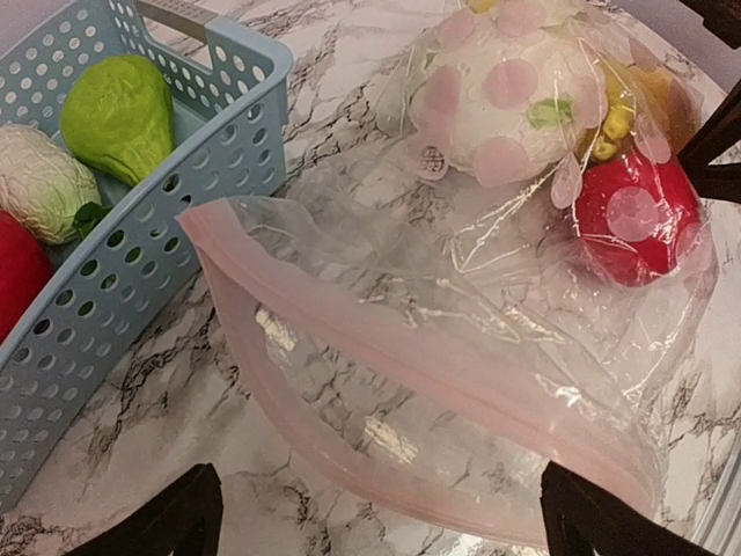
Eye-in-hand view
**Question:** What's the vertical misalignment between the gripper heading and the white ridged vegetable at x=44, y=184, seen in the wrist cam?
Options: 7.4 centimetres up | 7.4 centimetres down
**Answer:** 7.4 centimetres up

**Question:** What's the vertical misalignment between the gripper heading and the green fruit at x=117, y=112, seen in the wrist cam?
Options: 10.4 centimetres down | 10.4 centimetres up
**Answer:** 10.4 centimetres up

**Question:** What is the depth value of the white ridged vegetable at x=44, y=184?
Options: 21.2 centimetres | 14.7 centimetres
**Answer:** 14.7 centimetres

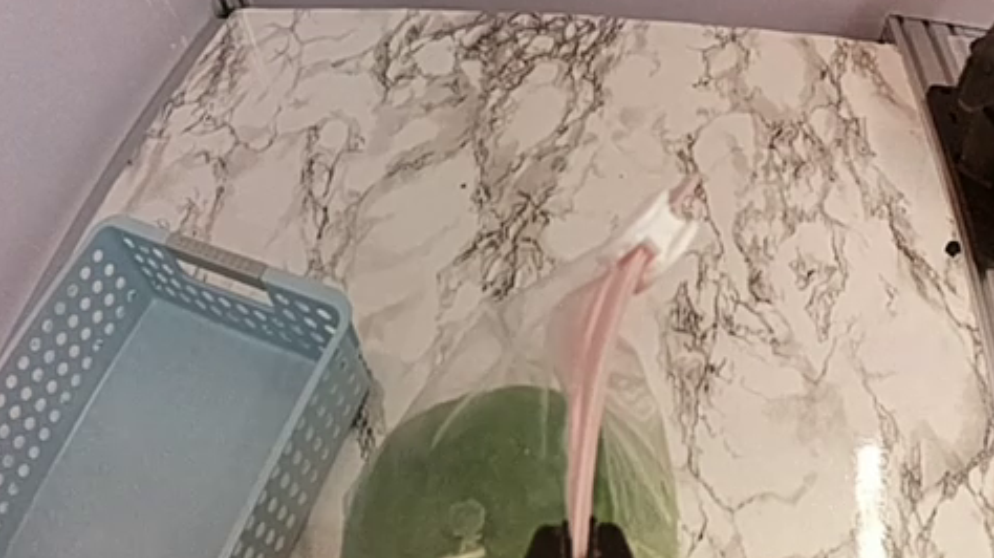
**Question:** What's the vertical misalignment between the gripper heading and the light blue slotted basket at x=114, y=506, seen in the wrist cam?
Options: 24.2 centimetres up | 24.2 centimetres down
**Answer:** 24.2 centimetres down

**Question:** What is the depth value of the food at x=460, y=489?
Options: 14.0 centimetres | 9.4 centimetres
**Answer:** 14.0 centimetres

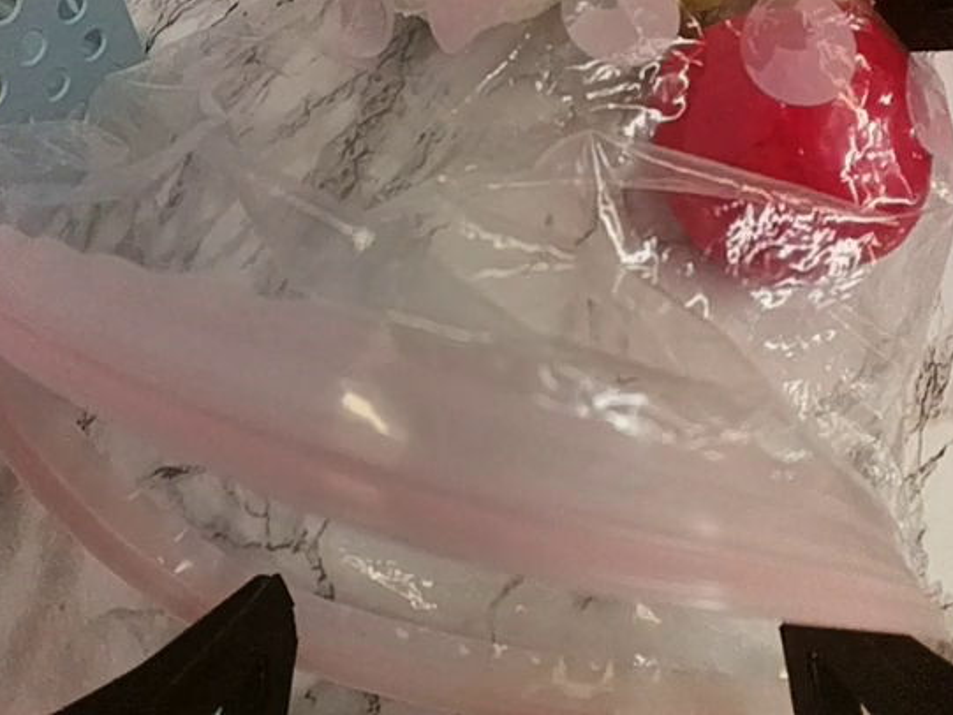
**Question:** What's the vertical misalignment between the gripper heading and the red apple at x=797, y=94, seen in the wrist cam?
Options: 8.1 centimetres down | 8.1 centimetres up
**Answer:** 8.1 centimetres up

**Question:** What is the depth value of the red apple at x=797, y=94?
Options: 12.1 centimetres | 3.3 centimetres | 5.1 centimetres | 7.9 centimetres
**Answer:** 12.1 centimetres

